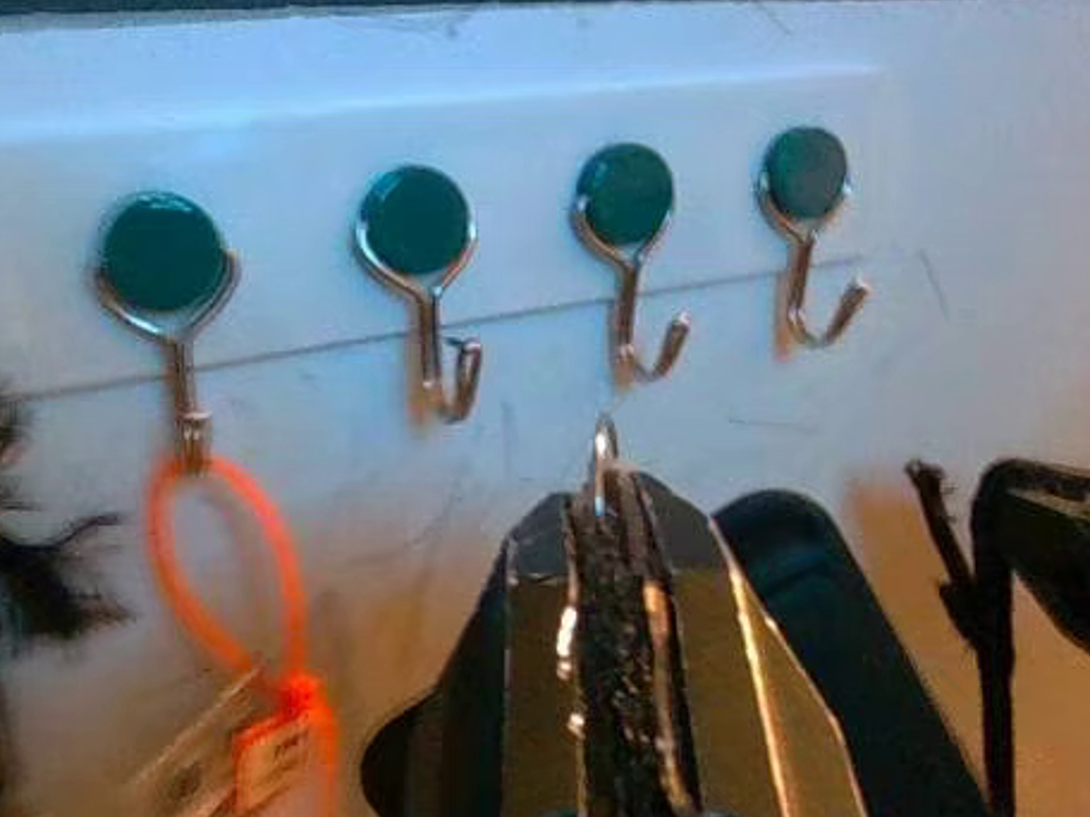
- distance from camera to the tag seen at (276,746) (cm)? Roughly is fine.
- 17 centimetres, roughly.
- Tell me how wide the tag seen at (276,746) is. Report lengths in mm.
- Roughly 12 millimetres.
